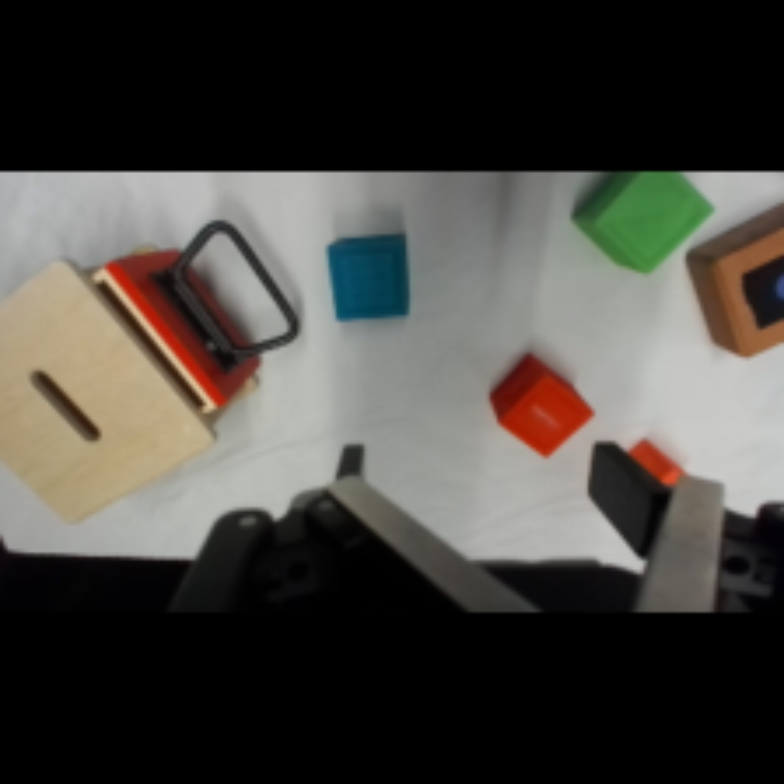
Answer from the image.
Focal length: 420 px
Input: When the wooden block at (743, 281) is dragged toward the photo's centre, which side of it trails, left or right?
Output: right
Input: After the wrist spins the camera half a turn around its viewing axis, where would the wooden block at (743, 281) be relative to the blue cube at (369, 278): right or left?
Output: left
